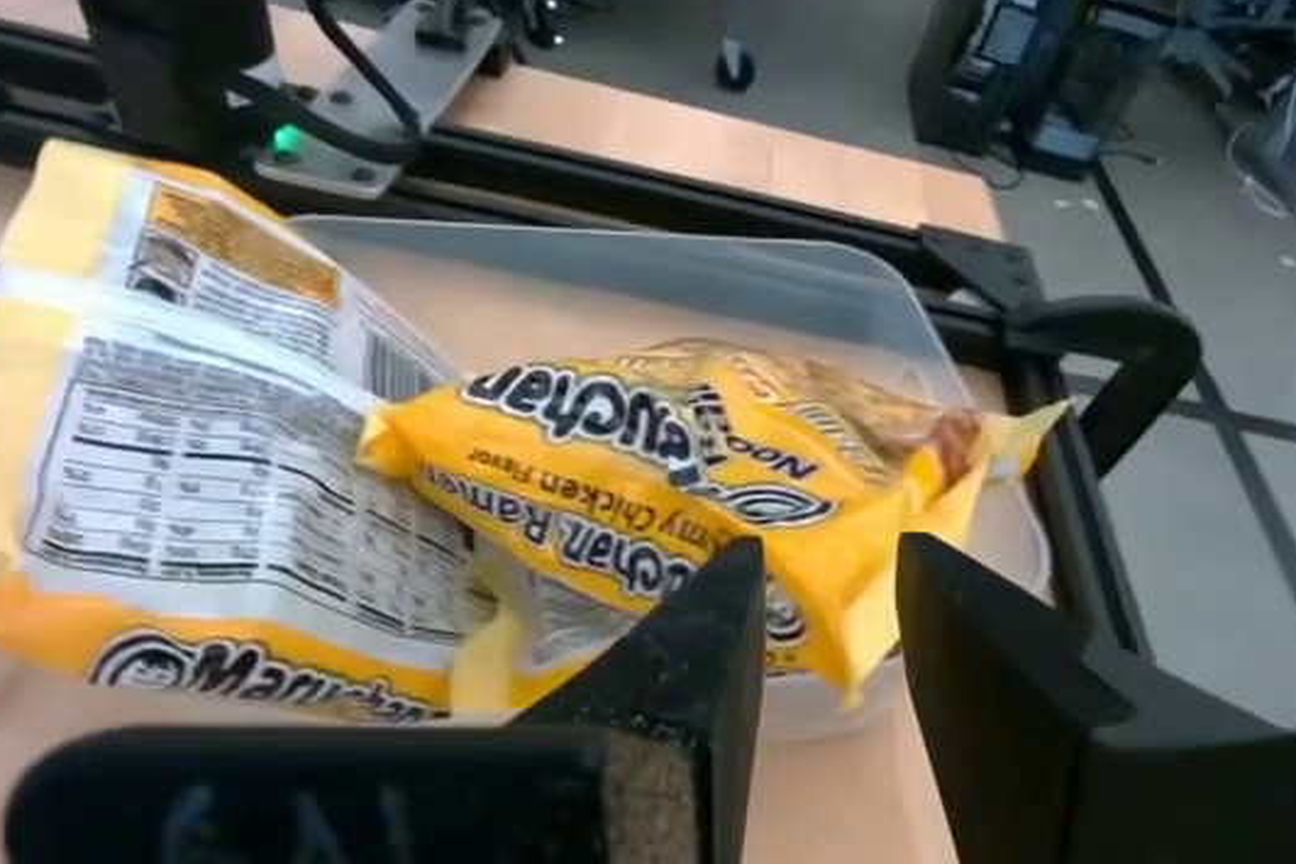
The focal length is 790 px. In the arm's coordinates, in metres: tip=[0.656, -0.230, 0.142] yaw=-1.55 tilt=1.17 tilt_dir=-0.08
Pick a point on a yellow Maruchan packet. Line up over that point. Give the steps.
Yellow Maruchan packet: at (201, 560)
Spot straight below the gripper: (798, 618)
Gap right in the picture ≈ -0.098 m
Gap up in the picture ≈ 0.015 m
Picture right, in the arm's axes = (cos(yaw), sin(yaw)) = (cos(-1.55), sin(-1.55)) = (0.021, -1.000)
Picture up, in the arm's axes = (-sin(yaw), cos(yaw)) = (1.000, 0.021)
Move = gap right × picture right + gap up × picture up = -0.098 × (0.021, -1.000) + 0.015 × (1.000, 0.021) = (0.013, 0.098) m
New position = tip + move = (0.656, -0.230) + (0.013, 0.098) = (0.669, -0.132) m
Distance to move = √(0.013² + 0.098²) = 0.099 m
Lined up before moving (within 0.02 m)? 0.099 ≥ 0.02, so no
